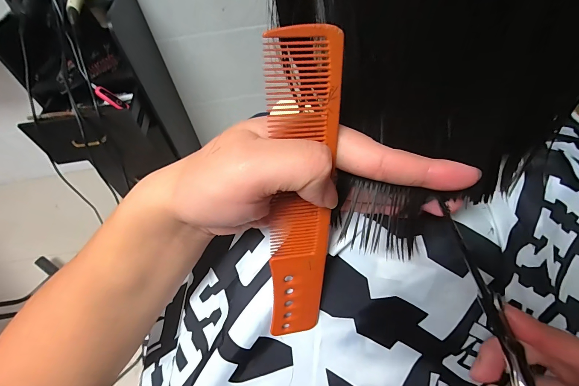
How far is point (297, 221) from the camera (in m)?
0.158
